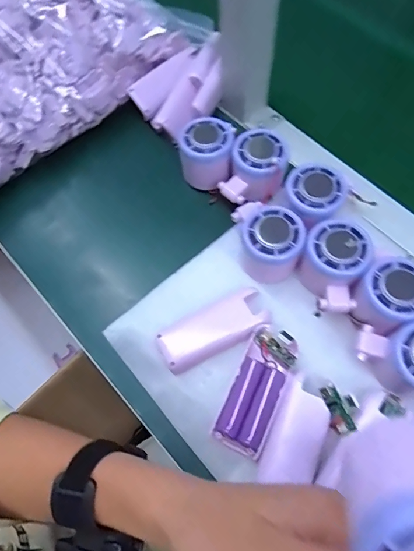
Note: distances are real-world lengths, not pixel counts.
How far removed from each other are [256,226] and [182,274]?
9.1 centimetres

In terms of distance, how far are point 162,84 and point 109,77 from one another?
0.059m

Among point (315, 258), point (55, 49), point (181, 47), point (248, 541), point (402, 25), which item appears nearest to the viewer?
point (248, 541)

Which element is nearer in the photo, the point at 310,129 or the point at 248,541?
the point at 248,541

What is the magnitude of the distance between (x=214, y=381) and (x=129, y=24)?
40.1 cm

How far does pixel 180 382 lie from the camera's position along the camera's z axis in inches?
13.88

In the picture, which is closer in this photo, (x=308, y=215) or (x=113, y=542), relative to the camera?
(x=113, y=542)

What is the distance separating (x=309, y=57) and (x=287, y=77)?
37 millimetres

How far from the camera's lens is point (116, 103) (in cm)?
45.6

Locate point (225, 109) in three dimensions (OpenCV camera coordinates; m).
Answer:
(0.022, -0.203, 0.483)

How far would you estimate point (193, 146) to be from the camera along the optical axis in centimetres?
39.6

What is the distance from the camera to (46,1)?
414 mm

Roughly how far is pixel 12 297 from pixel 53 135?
543 millimetres

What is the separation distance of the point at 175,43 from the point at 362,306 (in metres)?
0.362

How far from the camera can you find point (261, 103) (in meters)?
0.465

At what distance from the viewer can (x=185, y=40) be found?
0.464 meters

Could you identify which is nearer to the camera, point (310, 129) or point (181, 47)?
point (181, 47)

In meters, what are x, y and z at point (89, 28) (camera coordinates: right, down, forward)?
(-0.126, -0.265, 0.425)

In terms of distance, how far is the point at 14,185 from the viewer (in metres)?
0.442

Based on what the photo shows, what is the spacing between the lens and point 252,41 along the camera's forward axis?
1.275 ft

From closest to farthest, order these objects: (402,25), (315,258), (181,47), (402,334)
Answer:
(402,334), (315,258), (181,47), (402,25)

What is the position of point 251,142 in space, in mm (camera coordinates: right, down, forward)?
(45, -133, 395)

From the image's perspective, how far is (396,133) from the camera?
0.594 m
